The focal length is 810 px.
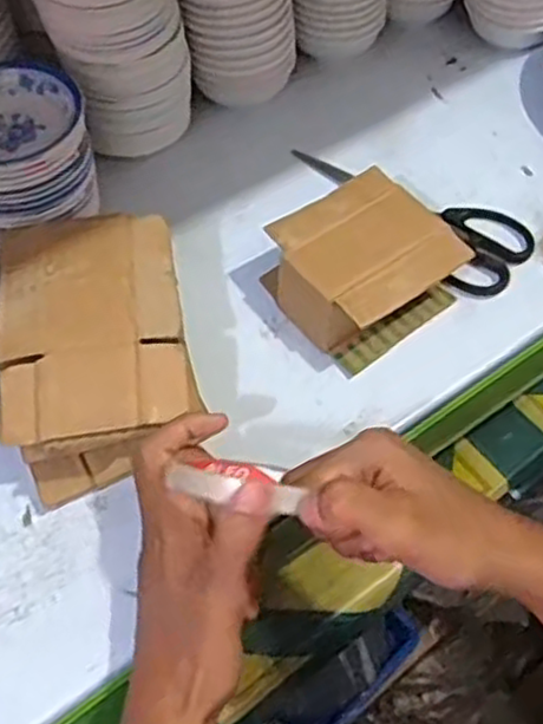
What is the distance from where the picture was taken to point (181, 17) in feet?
1.848

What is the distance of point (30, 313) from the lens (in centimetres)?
47.5

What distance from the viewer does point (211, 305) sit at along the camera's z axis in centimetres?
54.8

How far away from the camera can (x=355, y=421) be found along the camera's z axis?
1.634 feet

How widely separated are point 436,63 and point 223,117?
19.9 centimetres

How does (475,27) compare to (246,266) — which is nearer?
(246,266)

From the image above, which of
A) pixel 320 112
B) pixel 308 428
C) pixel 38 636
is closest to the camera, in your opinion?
pixel 38 636

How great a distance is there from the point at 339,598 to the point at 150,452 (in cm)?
22.4

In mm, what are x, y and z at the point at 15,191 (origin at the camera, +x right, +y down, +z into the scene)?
(-154, -106, 508)

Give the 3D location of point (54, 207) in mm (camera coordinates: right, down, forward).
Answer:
(-134, -99, 519)

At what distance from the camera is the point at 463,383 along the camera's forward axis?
51.3 centimetres

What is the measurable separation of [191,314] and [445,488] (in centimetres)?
23.3

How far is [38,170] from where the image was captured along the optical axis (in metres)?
0.503

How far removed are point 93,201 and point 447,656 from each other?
77.2 centimetres

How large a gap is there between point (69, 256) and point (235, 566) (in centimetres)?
23.0

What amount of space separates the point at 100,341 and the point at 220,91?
263 mm

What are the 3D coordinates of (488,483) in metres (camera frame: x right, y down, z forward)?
(0.167, 0.091, 0.618)

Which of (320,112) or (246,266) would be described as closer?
(246,266)

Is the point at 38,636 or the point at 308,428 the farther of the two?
the point at 308,428

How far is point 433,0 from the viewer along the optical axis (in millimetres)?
677

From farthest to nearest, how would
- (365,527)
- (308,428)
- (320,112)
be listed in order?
1. (320,112)
2. (308,428)
3. (365,527)

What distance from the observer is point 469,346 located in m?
0.522

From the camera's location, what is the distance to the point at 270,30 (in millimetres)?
597
